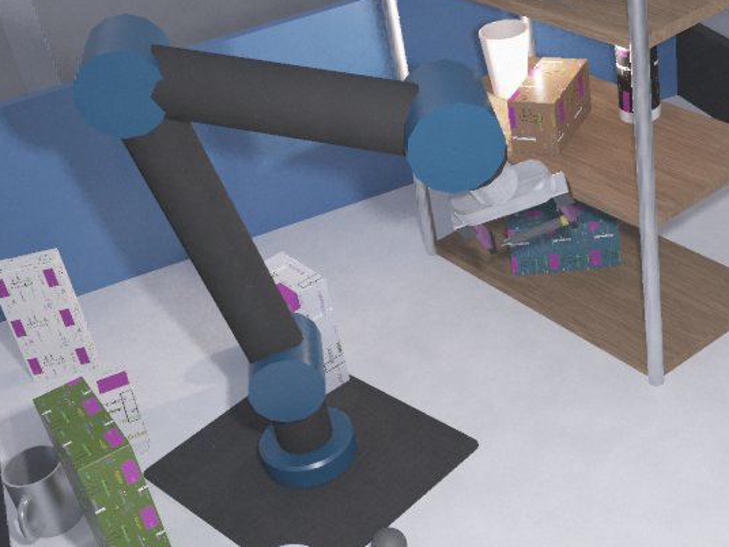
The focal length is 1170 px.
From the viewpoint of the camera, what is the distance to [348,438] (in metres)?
1.403

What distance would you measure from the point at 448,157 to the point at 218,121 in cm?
23.0

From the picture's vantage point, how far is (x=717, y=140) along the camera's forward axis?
1.431 m

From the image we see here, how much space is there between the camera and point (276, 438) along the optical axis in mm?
1425

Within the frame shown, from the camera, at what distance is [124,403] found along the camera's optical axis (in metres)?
1.571

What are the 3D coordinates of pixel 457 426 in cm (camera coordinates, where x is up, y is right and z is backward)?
(-18.9, 11.5, -143.9)

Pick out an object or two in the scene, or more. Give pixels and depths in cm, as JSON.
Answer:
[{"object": "cup", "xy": [505, 55], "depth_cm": 158.5}, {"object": "mug", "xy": [44, 498], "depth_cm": 137.8}, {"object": "box", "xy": [44, 315], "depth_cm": 162.4}]

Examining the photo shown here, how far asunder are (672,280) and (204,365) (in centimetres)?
65.8

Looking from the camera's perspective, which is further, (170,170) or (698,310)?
(698,310)

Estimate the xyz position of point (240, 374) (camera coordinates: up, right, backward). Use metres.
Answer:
(-0.139, -0.171, -1.609)

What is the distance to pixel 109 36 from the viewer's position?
1.125 meters

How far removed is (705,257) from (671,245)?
0.188 feet

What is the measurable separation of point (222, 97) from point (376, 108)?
0.148m

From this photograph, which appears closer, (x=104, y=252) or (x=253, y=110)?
(x=253, y=110)

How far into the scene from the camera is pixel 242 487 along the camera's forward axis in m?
1.415

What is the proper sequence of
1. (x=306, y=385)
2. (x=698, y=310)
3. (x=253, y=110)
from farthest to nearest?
(x=698, y=310) > (x=306, y=385) > (x=253, y=110)

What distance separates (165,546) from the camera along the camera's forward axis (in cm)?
125.9

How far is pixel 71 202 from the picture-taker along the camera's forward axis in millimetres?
1777
